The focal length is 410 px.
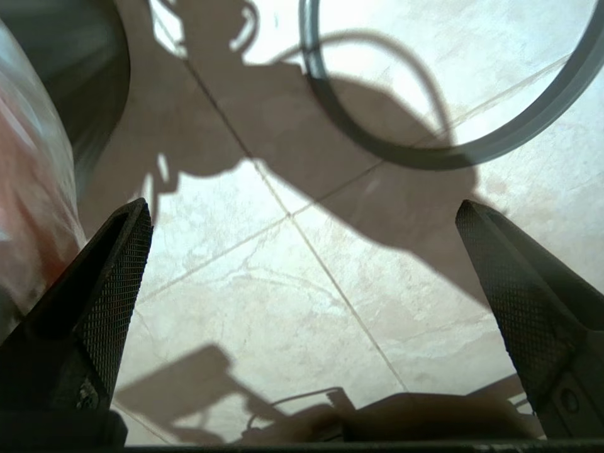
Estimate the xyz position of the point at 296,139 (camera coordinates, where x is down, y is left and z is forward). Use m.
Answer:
(-0.080, 0.006, 0.375)

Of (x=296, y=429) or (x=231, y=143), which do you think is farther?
(x=296, y=429)

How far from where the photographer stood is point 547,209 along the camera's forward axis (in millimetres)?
451

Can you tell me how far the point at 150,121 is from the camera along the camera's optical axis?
332 millimetres

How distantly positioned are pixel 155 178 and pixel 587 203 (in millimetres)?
449

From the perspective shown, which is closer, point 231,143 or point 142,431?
point 231,143

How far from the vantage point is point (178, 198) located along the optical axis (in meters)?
0.39

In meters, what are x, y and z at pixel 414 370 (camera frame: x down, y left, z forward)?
(0.188, -0.145, 0.537)

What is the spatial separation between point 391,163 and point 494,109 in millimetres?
103

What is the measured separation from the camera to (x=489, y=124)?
390mm

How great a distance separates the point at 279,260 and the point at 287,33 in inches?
8.96

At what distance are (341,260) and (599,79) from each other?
0.29 metres

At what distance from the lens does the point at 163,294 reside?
43.8 centimetres

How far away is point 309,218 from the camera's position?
0.42 meters

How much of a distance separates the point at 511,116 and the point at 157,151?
0.33 metres

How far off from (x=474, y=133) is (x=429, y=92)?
65 mm

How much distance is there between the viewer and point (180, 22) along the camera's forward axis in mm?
283

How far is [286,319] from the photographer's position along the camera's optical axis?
18.69 inches

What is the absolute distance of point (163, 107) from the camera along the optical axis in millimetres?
326

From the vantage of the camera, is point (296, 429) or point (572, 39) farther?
point (296, 429)

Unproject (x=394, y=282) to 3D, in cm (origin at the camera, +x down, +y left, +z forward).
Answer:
(6.3, -10.3, 47.2)
